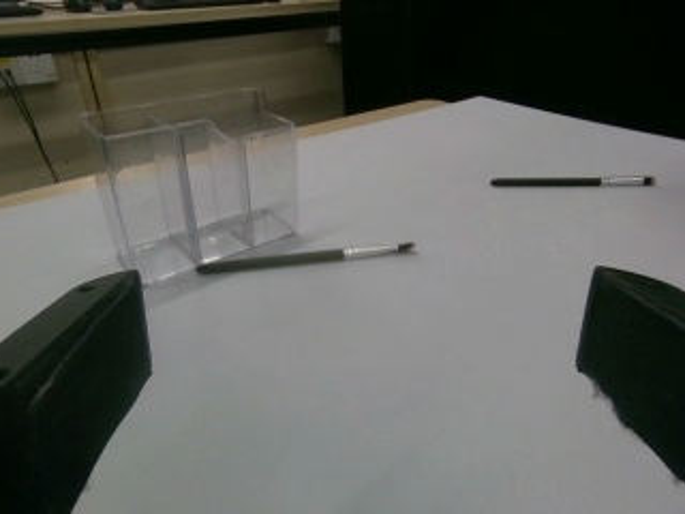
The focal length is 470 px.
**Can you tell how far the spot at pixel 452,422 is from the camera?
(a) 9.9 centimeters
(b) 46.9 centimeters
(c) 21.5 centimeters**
(c) 21.5 centimeters

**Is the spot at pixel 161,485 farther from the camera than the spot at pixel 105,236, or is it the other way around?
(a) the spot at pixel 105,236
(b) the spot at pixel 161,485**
(a) the spot at pixel 105,236

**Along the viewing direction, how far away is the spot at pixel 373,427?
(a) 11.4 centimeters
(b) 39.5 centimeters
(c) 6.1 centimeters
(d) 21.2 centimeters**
(d) 21.2 centimeters

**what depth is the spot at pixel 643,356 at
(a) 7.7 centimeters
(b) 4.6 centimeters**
(a) 7.7 centimeters

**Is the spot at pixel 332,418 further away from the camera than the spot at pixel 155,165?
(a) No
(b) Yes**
(a) No

